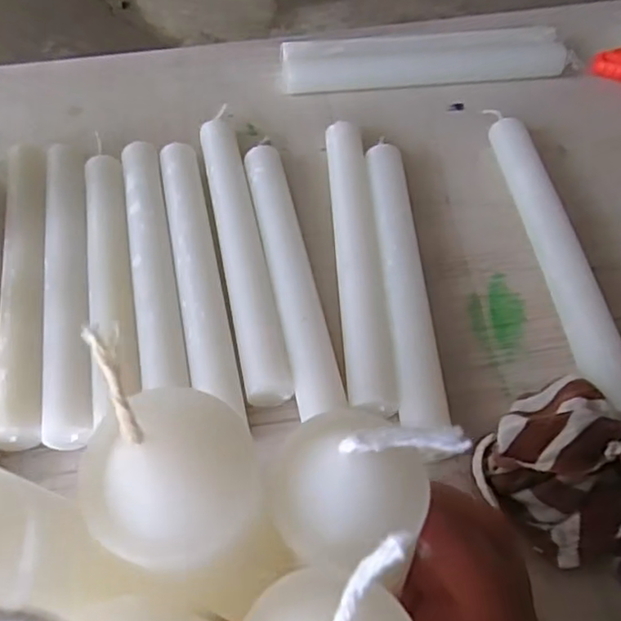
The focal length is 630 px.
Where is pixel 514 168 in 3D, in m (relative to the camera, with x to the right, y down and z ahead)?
(0.154, -0.107, 0.474)

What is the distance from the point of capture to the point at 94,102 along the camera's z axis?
55.9 centimetres

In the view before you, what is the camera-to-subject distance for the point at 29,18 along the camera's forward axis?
1.91 meters

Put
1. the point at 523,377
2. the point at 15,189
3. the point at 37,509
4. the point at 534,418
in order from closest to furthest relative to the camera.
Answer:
the point at 37,509 < the point at 534,418 < the point at 523,377 < the point at 15,189

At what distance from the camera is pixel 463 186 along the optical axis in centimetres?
50.4

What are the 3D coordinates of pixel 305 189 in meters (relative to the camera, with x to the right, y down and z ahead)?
(-0.004, -0.094, 0.488)

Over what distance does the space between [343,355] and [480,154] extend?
0.24 metres

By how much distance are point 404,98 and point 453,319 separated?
246 mm

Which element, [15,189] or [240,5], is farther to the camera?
[240,5]

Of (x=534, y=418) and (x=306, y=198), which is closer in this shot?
(x=534, y=418)

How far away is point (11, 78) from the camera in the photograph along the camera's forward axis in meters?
0.59

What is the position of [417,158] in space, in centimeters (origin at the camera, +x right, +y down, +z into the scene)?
(8.8, -12.5, 51.9)

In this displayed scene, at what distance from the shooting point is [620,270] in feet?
1.49

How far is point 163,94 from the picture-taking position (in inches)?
22.56

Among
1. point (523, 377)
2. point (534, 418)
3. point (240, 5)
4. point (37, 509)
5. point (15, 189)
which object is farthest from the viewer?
point (240, 5)

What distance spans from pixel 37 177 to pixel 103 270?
113 millimetres

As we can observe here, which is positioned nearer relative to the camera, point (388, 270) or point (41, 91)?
point (388, 270)

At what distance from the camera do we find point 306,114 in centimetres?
55.2

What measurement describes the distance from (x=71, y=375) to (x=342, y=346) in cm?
16.7

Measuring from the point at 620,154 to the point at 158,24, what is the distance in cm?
169.5

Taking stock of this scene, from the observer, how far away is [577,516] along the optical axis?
0.34m

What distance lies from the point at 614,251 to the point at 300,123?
0.27 m

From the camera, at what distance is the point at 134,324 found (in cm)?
40.3
